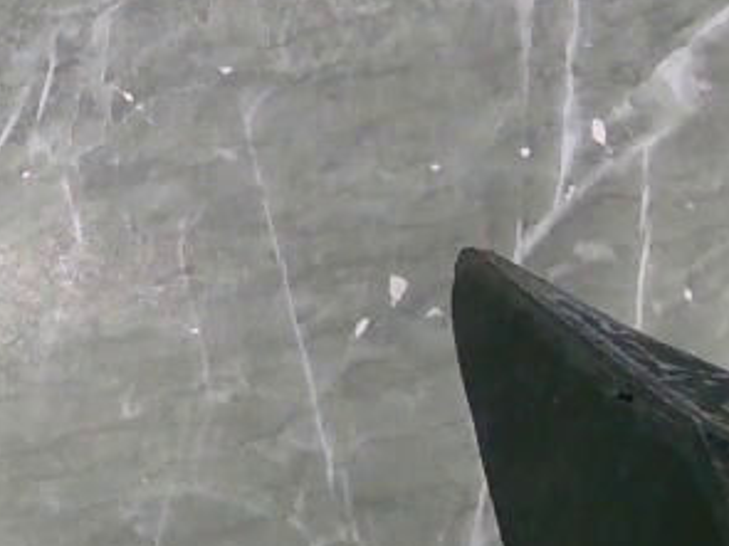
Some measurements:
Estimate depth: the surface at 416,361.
The surface at 416,361 sits about 23.0 cm away.
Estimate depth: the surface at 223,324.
The surface at 223,324 sits about 22.7 cm away.
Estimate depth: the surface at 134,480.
The surface at 134,480 sits about 21.4 cm away.
